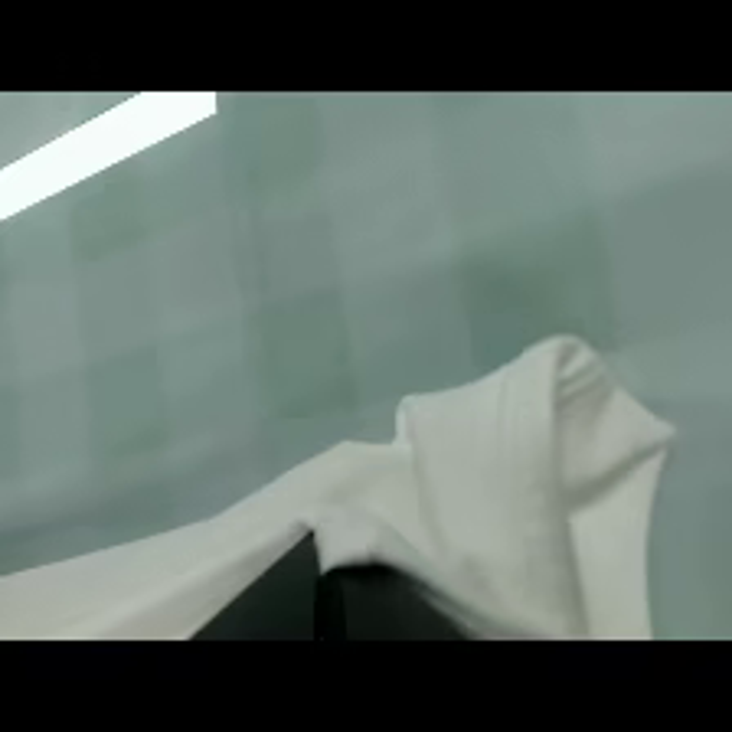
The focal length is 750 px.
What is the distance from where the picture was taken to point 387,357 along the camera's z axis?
0.23 meters

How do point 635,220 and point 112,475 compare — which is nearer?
point 635,220

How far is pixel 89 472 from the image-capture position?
288 millimetres

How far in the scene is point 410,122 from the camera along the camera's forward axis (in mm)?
234

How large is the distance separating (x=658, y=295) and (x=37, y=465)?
0.23 m

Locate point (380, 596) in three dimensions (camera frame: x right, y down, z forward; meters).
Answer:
(0.013, 0.038, 0.149)

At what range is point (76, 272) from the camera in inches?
11.67

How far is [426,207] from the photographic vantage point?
22.5cm

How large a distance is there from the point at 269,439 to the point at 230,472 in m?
0.02

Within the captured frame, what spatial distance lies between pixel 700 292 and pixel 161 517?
0.19 m

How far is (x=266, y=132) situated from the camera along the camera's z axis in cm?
26.4

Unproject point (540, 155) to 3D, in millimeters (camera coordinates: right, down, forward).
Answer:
(63, -71, 211)

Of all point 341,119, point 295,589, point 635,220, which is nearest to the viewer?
point 295,589

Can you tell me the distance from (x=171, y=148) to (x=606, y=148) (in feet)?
0.52

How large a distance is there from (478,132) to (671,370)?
9.0 cm

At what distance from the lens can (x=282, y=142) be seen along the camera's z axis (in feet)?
0.85

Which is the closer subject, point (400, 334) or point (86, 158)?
point (400, 334)

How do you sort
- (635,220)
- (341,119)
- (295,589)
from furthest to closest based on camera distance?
(341,119) → (635,220) → (295,589)

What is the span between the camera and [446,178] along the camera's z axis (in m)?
0.22

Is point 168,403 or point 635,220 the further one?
point 168,403

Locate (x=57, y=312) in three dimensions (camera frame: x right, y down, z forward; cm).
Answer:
(-10.4, -3.8, 30.0)

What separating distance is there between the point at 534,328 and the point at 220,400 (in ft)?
0.36

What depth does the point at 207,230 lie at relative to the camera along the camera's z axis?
0.27 m
